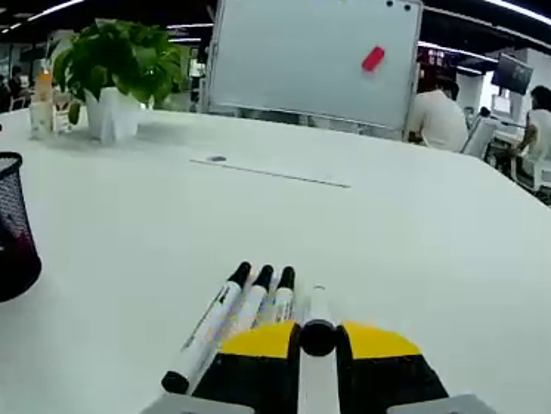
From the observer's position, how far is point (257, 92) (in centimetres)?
133.9

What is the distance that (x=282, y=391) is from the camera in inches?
2.69

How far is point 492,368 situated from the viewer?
15.4 centimetres

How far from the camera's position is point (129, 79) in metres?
0.593

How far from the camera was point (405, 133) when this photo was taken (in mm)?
1244

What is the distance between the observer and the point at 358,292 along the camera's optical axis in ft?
0.803

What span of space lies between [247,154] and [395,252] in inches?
16.13

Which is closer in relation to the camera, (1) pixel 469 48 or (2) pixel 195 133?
(2) pixel 195 133

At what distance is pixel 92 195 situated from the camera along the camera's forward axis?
1.231ft

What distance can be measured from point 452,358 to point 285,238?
201 millimetres

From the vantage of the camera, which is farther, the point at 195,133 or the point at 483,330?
the point at 195,133

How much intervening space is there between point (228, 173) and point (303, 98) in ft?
3.014

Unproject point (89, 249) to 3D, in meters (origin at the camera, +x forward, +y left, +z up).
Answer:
(0.262, 0.181, -0.043)

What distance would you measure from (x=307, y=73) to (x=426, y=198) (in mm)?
967

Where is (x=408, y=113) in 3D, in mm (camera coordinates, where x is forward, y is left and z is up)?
(1204, -564, 397)

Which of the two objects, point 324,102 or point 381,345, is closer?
point 381,345

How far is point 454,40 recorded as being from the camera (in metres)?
4.350
